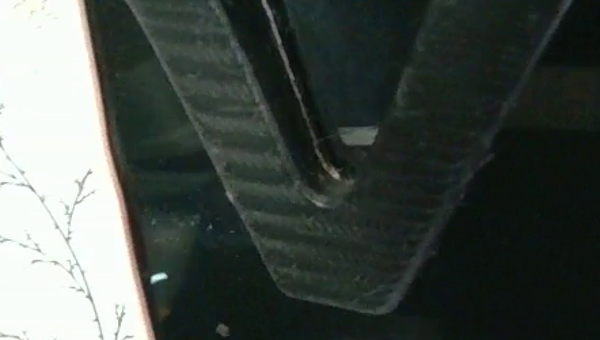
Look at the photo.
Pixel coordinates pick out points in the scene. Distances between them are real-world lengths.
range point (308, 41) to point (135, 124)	0.025 metres
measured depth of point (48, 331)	0.191 metres
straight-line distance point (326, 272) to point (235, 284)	0.014 metres
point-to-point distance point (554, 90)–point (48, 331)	0.173 metres
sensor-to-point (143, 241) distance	0.083 metres
